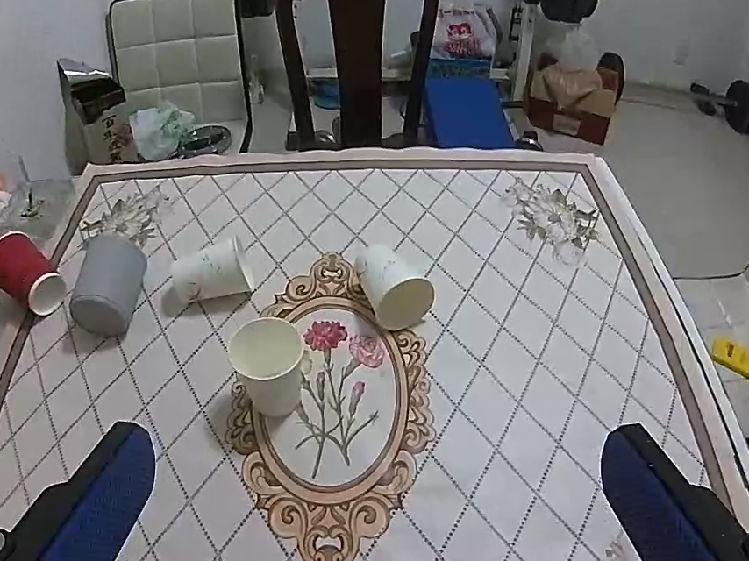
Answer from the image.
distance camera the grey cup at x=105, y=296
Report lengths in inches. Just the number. 22.0
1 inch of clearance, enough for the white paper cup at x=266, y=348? No.
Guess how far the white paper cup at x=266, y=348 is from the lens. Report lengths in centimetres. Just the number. 50.0
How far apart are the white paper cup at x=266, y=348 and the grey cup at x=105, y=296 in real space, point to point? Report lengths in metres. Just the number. 0.217
